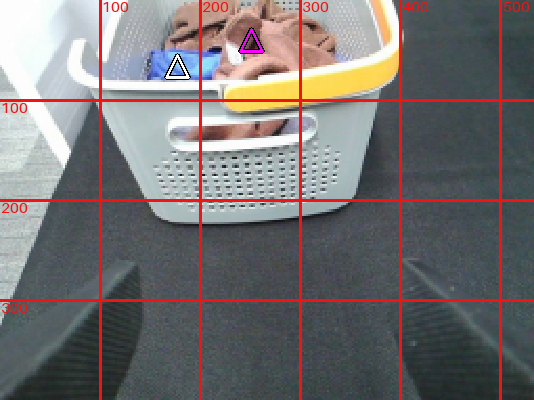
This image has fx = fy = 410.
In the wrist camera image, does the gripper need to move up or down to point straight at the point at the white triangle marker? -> up
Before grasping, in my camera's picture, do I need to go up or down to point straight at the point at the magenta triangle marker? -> up
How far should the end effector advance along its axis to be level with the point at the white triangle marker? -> 42.0 cm
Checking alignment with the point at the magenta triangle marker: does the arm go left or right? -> left
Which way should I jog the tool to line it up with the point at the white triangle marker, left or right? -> left
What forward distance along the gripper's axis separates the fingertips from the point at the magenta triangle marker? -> 40.5 cm
